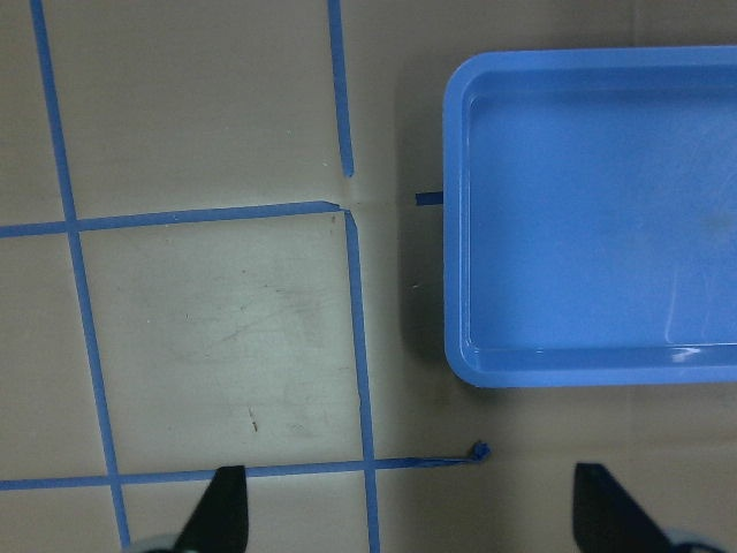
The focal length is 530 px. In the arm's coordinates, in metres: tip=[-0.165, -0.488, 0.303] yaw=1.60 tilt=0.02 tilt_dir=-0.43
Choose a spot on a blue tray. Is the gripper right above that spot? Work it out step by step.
Blue tray: pixel (592, 158)
Where the gripper would land: (392, 297)
Error right in the picture: about 0.167 m
Error up in the picture: about 0.114 m
Picture right, in the arm's axes = (cos(yaw), sin(yaw)) = (cos(1.60), sin(1.60)) = (-0.029, 1.000)
Picture up, in the arm's axes = (-sin(yaw), cos(yaw)) = (-1.000, -0.029)
Move = error right * picture right + error up * picture up = 0.167 * (-0.029, 1.000) + 0.114 * (-1.000, -0.029) = (-0.119, 0.164) m
Goal = tip + move = (-0.165, -0.488) + (-0.119, 0.164) = (-0.284, -0.324) m
Length of the move = sqrt((-0.119)^2 + 0.164^2) = 0.203 m
Lined up (within 0.02 m)? 0.203 >= 0.02, so no
